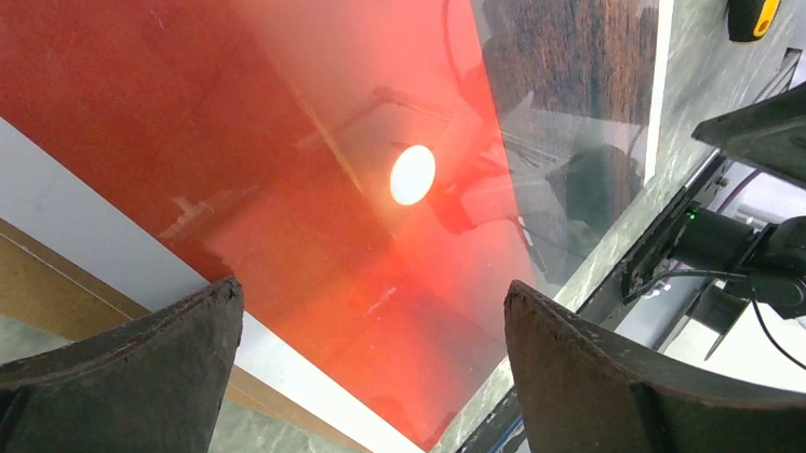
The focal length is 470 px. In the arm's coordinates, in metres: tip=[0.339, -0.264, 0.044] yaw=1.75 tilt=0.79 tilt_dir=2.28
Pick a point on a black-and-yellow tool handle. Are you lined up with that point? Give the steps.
Black-and-yellow tool handle: pixel (752, 10)
Going straight down, the gripper lands at: (320, 250)
Offset right in the picture ~ 0.356 m
Offset up in the picture ~ 0.066 m
Picture right, in the arm's axes = (cos(yaw), sin(yaw)) = (cos(1.75), sin(1.75)) = (-0.178, 0.984)
Picture up, in the arm's axes = (-sin(yaw), cos(yaw)) = (-0.984, -0.178)
Move = offset right * picture right + offset up * picture up = 0.356 * (-0.178, 0.984) + 0.066 * (-0.984, -0.178) = (-0.128, 0.339) m
Goal = tip + move = (0.339, -0.264) + (-0.128, 0.339) = (0.211, 0.075) m
Length of the move = sqrt((-0.128)**2 + 0.339**2) = 0.362 m
Lined up (within 0.02 m)? 0.362 >= 0.02, so no
